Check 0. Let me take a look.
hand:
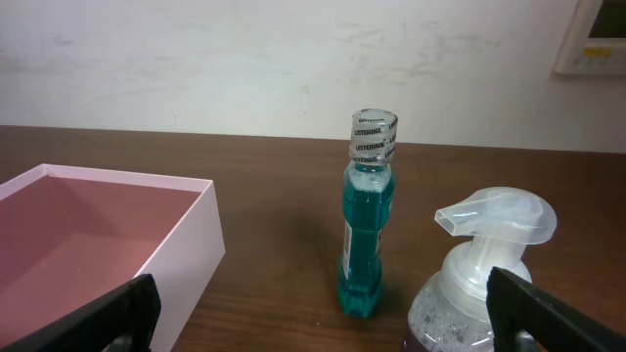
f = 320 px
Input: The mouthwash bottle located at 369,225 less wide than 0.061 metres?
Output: yes
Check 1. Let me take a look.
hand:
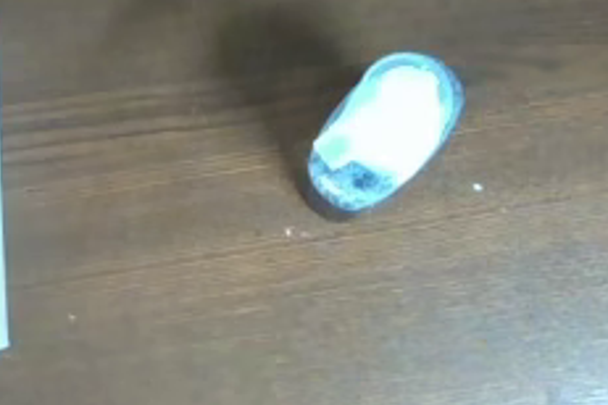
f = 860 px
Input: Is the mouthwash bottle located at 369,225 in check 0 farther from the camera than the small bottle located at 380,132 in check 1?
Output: no
